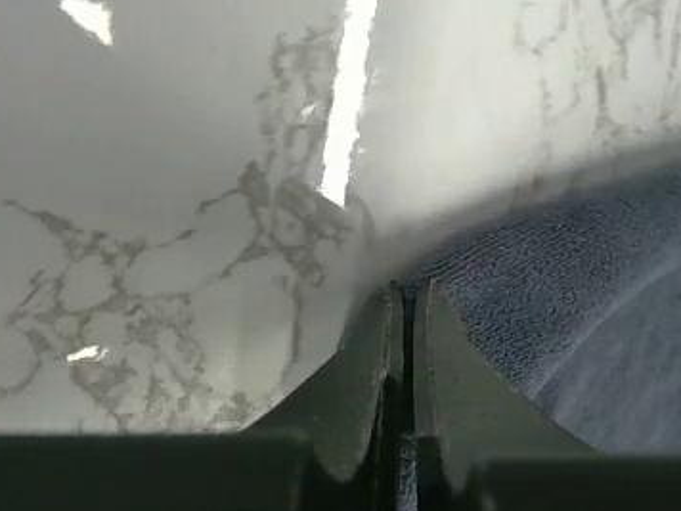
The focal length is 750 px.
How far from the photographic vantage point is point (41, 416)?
0.131 meters

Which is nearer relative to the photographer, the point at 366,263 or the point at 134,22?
the point at 134,22

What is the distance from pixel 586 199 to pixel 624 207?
0.038ft

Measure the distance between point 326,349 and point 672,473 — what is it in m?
0.131

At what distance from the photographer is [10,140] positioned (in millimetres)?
106

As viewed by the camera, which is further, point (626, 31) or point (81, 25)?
point (626, 31)

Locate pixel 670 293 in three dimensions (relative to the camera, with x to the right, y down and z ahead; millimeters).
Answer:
(102, 12, 223)

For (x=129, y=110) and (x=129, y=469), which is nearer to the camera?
(x=129, y=469)

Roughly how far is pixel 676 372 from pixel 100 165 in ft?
0.687

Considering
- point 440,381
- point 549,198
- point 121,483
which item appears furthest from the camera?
point 549,198

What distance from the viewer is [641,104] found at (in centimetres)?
18.5

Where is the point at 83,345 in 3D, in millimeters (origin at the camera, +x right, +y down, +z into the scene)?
(-42, 14, 128)

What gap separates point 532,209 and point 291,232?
6.8 centimetres

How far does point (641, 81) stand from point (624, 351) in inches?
3.31

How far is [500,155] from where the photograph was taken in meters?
0.164

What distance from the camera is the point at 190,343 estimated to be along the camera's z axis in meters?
0.141

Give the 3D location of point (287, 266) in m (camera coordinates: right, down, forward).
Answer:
(-0.010, 0.002, 0.144)

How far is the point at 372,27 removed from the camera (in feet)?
0.423

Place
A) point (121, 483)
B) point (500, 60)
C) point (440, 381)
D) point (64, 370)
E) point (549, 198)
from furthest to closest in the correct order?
point (549, 198) > point (500, 60) > point (64, 370) > point (440, 381) > point (121, 483)

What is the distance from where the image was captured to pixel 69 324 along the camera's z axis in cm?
12.5

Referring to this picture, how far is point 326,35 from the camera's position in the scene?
0.409 feet

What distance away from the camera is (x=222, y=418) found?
154 millimetres

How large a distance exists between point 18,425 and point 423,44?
95mm
